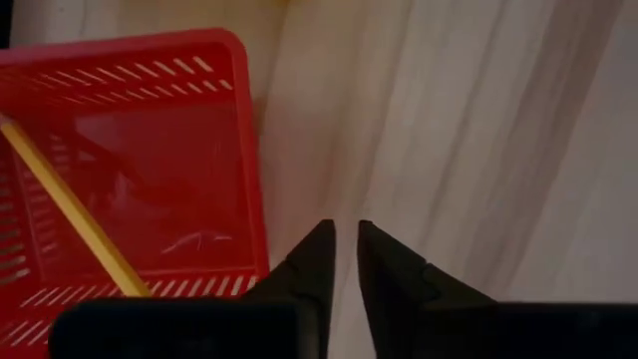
Q: Stitching this image onto the right end of a panorama, would the yellow pencil @ [69, 203] sit nearer the stitch line than the far edge?
1. no
2. yes
A: 2. yes
Q: Which half of the photo could be discarded by mistake without losing the part of the red bin @ [131, 150], left or right?
1. right
2. left
A: 1. right
Q: Suppose a toy car drives from the red bin @ [131, 150] straight to the photo's left side. Does it have to cross the middle of the photo?
1. yes
2. no
A: 2. no
